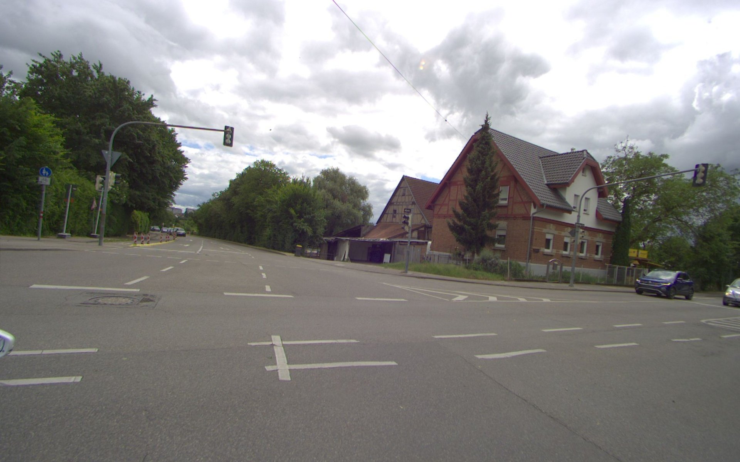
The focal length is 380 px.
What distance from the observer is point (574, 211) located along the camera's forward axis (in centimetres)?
2566

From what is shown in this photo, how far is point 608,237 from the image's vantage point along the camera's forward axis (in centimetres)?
2978

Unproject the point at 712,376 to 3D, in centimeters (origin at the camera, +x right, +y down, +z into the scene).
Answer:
(542, 207, 606)

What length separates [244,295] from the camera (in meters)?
8.11

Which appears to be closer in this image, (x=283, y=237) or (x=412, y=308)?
(x=412, y=308)

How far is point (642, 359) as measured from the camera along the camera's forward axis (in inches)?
264

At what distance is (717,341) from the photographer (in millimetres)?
9488

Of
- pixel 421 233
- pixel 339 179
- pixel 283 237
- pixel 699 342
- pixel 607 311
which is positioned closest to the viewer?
pixel 699 342

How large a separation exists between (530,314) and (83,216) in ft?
85.7

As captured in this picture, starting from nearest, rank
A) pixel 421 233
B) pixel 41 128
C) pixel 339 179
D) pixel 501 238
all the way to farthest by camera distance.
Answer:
1. pixel 41 128
2. pixel 501 238
3. pixel 421 233
4. pixel 339 179

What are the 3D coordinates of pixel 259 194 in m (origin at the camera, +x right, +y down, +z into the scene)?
(-17.11, -6.96, 58.22)

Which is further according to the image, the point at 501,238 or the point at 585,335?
the point at 501,238

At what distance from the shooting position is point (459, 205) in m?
25.6

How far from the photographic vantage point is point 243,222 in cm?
6962

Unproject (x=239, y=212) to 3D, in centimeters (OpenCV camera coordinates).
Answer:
(-2205, -458, 6335)

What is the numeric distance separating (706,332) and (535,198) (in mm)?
14766

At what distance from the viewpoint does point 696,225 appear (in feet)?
115

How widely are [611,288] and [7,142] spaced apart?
112 ft

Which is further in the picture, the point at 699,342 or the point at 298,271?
the point at 298,271

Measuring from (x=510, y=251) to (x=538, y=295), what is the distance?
36.1ft

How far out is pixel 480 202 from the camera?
81.6 feet

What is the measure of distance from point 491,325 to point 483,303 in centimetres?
331

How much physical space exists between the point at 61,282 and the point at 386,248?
118 ft
